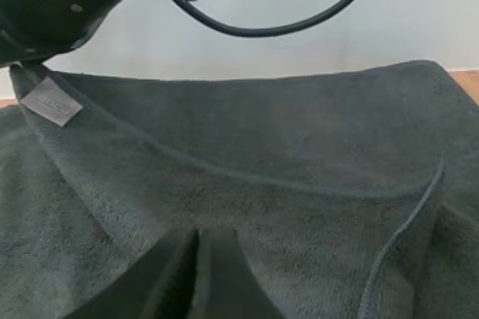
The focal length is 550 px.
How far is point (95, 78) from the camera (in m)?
0.445
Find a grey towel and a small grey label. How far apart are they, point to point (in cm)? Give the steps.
Grey towel: pixel (400, 230), depth: about 30.3 cm
Small grey label: pixel (47, 101), depth: about 37.9 cm
Gap in the image plane: about 23.6 cm
Depth gap = 37.9 - 30.3 = 7.6 cm
Distance = sqrt(gap in the image plane^2 + depth gap^2) = sqrt(23.6^2 + 7.6^2) = 24.8 cm
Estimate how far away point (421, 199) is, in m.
0.331
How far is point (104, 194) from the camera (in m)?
0.347
